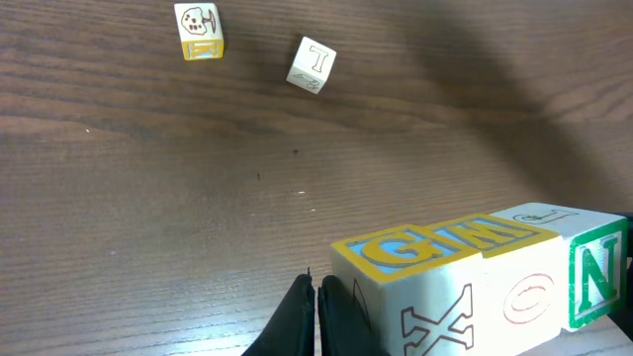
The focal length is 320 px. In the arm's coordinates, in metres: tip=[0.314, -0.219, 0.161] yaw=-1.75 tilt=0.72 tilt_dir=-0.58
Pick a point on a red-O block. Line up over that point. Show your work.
Red-O block: pixel (530, 296)
Spot straight below the gripper: (247, 260)
Offset right in the image: about 0.052 m
Offset up in the image: about 0.001 m
Image right, in the arm's axes = (cos(yaw), sin(yaw)) = (cos(-1.75), sin(-1.75)) = (-0.178, -0.984)
Image up, in the arm's axes = (-sin(yaw), cos(yaw)) = (0.984, -0.178)
Move = offset right * image right + offset up * image up = 0.052 * (-0.178, -0.984) + 0.001 * (0.984, -0.178) = (-0.008, -0.051) m
Goal = tip + move = (0.314, -0.219) + (-0.008, -0.051) = (0.306, -0.270) m
Distance to move = sqrt((-0.008)^2 + (-0.051)^2) = 0.052 m
Lined up before moving (within 0.02 m)? 0.052 >= 0.02, so no
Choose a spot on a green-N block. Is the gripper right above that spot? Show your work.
Green-N block: pixel (598, 282)
Spot straight below the gripper: (247, 260)
Offset right in the image: about 0.082 m
Offset up in the image: about 0.004 m
Image right, in the arm's axes = (cos(yaw), sin(yaw)) = (cos(-1.75), sin(-1.75)) = (-0.178, -0.984)
Image up, in the arm's axes = (-sin(yaw), cos(yaw)) = (0.984, -0.178)
Move = offset right * image right + offset up * image up = 0.082 * (-0.178, -0.984) + 0.004 * (0.984, -0.178) = (-0.011, -0.081) m
Goal = tip + move = (0.314, -0.219) + (-0.011, -0.081) = (0.303, -0.300) m
Distance to move = sqrt((-0.011)^2 + (-0.081)^2) = 0.082 m
Lined up (within 0.02 m)? 0.082 >= 0.02, so no
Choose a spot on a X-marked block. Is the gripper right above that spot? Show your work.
X-marked block: pixel (425, 296)
Spot straight below the gripper: (247, 260)
Offset right in the image: about 0.017 m
Offset up in the image: about 0.003 m
Image right, in the arm's axes = (cos(yaw), sin(yaw)) = (cos(-1.75), sin(-1.75)) = (-0.178, -0.984)
Image up, in the arm's axes = (-sin(yaw), cos(yaw)) = (0.984, -0.178)
Move = offset right * image right + offset up * image up = 0.017 * (-0.178, -0.984) + 0.003 * (0.984, -0.178) = (0.000, -0.017) m
Goal = tip + move = (0.314, -0.219) + (0.000, -0.017) = (0.314, -0.236) m
Distance to move = sqrt(0.000^2 + (-0.017)^2) = 0.017 m
Lined up (within 0.02 m)? 0.017 < 0.02, so yes
